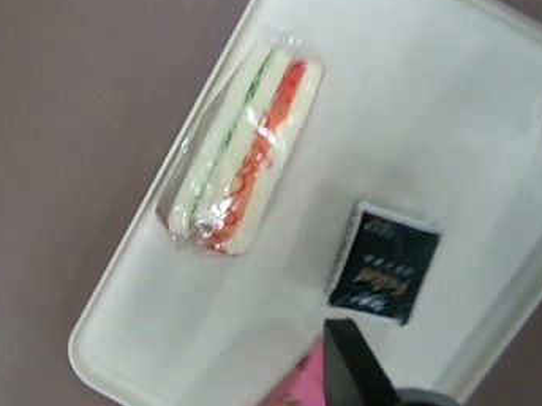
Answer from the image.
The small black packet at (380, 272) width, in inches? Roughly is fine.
Looks like 2 in.

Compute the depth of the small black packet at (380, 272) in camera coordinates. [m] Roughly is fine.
It's 0.39 m away.

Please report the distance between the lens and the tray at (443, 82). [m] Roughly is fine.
The depth is 0.39 m.

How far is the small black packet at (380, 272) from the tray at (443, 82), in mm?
Straight line: 129 mm.

